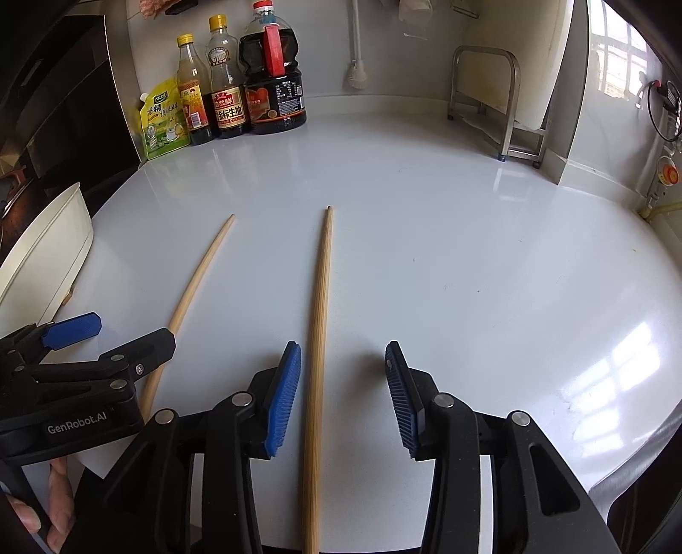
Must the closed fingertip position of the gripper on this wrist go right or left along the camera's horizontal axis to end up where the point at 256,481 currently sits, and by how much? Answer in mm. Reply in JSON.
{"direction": "left", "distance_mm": 40}

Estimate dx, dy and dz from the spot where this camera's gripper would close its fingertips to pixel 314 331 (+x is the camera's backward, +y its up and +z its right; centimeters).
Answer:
(-1.1, 1.5, -1.6)

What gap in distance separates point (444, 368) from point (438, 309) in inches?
1.44

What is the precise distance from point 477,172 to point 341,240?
0.661ft

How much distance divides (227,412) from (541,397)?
15.0 cm

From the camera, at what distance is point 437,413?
0.071m

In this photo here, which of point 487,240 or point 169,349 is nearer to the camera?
point 169,349

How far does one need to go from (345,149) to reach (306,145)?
5.9cm

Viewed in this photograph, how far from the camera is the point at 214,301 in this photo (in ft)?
0.514

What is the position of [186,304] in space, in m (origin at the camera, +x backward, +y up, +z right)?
(-0.154, -0.008, -0.104)

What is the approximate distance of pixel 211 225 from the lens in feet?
0.694

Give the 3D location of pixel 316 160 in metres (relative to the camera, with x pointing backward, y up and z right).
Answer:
(-0.281, 0.155, -0.030)

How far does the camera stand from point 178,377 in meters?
0.124

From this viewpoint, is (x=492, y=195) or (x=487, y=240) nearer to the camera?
(x=487, y=240)

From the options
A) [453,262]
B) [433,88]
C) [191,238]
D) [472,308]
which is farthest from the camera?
[433,88]

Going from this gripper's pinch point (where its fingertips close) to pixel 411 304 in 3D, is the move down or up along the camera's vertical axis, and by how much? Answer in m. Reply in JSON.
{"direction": "up", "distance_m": 0.029}

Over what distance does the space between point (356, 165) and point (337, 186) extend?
0.169ft

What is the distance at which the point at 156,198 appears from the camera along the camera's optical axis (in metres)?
0.272

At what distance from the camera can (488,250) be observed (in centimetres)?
17.4

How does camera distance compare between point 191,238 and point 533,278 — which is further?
point 191,238

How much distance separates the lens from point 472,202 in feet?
0.706

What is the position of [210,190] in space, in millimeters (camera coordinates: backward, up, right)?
(-258, 116, -152)

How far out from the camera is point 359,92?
1.303 ft

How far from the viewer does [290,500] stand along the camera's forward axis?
0.086 m

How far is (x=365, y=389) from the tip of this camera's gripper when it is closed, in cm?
1.7

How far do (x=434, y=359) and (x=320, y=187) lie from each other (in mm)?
186

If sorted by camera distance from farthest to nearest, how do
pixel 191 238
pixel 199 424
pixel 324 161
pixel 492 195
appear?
pixel 324 161 → pixel 492 195 → pixel 191 238 → pixel 199 424
